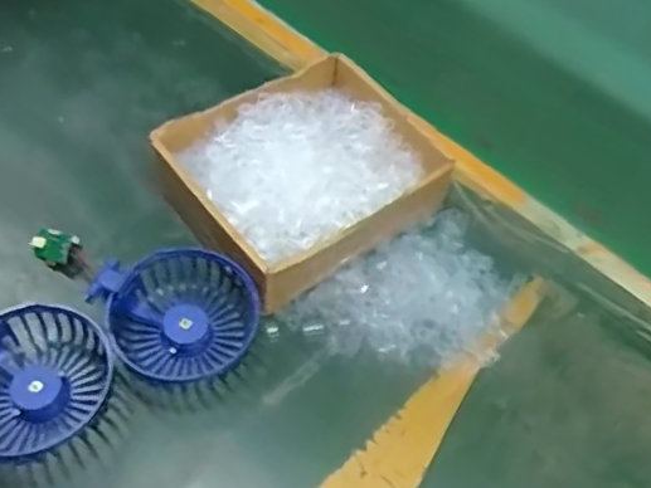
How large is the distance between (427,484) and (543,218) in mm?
227

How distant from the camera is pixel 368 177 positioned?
487mm

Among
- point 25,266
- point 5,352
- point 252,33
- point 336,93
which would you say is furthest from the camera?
point 252,33

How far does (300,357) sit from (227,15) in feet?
1.053

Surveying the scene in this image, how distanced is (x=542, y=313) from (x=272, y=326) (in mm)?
181

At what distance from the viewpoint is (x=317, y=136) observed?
501 millimetres

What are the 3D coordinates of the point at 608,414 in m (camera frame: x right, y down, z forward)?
(0.176, 0.106, 0.437)

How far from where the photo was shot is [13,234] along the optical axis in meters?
0.482

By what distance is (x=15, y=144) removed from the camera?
0.535m

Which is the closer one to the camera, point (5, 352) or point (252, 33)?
point (5, 352)

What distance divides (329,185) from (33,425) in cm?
23.1

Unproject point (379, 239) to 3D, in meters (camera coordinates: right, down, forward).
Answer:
(0.037, -0.003, 0.482)

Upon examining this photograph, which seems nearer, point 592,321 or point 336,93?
point 592,321

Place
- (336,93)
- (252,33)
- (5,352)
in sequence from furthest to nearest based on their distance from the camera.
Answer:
(252,33) > (336,93) > (5,352)

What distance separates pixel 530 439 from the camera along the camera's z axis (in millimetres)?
428

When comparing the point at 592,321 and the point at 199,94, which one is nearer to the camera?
the point at 592,321

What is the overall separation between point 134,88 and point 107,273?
18.3cm

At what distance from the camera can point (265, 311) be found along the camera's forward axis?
0.455 meters

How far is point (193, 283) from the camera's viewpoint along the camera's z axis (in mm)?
465

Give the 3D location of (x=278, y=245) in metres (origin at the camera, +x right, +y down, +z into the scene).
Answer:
(-0.029, 0.001, 0.441)

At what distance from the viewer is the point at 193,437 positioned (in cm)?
42.0

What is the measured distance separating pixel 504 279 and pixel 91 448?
11.27 inches

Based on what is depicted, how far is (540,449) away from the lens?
42.6 cm
